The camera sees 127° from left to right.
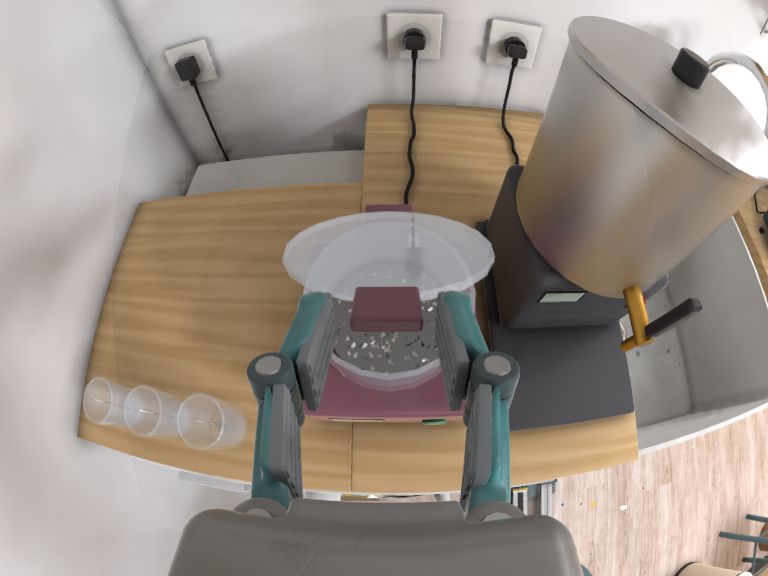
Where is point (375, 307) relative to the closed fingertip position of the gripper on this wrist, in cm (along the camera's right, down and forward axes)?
(-0.4, -1.0, 1.0)

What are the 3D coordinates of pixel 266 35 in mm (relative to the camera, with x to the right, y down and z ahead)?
(-187, -402, 427)

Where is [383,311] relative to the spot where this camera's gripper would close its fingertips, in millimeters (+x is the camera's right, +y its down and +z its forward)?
(0, -9, 7)

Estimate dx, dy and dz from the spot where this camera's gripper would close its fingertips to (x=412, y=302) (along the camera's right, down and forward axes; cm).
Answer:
(1.2, -1.2, 1.2)

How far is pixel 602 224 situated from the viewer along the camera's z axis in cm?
19.6

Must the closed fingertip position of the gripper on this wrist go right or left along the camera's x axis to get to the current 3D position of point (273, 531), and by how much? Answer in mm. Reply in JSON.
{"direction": "left", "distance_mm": 18}

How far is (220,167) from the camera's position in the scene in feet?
1.951

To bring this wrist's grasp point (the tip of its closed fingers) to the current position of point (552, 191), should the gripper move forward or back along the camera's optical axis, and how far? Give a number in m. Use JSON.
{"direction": "forward", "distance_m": 0.089}

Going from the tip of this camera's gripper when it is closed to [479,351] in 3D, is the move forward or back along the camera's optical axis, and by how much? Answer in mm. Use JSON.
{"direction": "back", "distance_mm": 29}

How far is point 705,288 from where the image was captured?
0.625 meters

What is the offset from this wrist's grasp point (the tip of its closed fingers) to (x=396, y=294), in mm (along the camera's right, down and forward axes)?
(5, -16, 19)

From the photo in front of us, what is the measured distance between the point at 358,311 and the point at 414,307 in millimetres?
23

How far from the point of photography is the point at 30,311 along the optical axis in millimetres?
266

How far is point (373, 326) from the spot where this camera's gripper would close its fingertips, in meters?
0.007

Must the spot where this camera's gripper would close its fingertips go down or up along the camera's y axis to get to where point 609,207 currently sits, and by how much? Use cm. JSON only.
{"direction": "up", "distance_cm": 6.9}

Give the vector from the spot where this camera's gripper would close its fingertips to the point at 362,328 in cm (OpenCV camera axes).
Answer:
(-0.9, -0.2, 0.4)

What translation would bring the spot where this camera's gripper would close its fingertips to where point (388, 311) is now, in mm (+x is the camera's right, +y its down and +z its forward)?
(2, -9, 7)

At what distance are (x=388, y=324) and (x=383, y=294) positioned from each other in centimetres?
2.0

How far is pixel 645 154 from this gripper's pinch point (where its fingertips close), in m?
0.167
